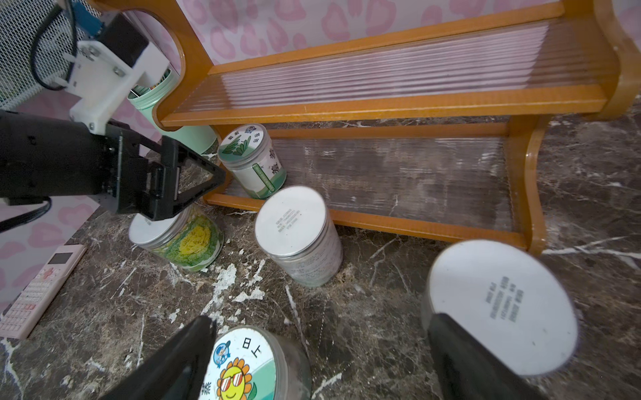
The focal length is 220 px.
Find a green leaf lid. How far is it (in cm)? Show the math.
Location: (248, 154)
Opposite edges: (218, 155), (266, 132)
Apparent size = √((266 - 218)² + (155 - 132)²) = 53 px
True size ≈ 8.1 cm
Distance from the camera = focal length · true size / apparent size = 220 · 8.1 / 53 = 33.6 cm
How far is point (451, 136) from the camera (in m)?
0.362
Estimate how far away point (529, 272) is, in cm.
16.0
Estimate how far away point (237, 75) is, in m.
0.362
